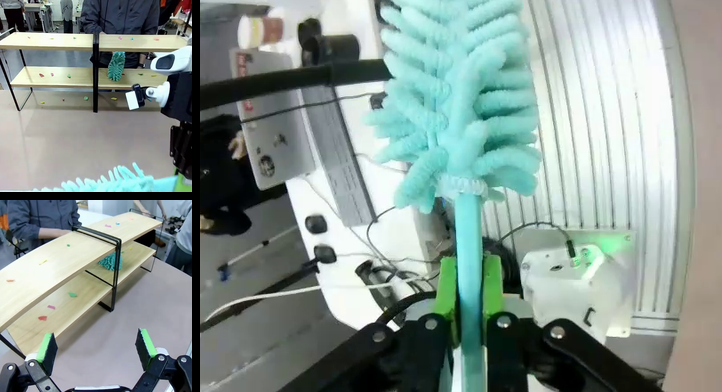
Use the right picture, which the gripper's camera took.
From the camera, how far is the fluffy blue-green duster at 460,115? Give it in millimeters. Around 110 mm.
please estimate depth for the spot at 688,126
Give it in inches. Around 15.8 in.
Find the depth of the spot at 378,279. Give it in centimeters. Around 80.0 cm.
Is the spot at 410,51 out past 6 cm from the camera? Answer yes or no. Yes.
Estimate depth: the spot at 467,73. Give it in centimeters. Around 10.9 cm.
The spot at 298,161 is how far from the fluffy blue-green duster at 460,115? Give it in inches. Around 30.3 in.
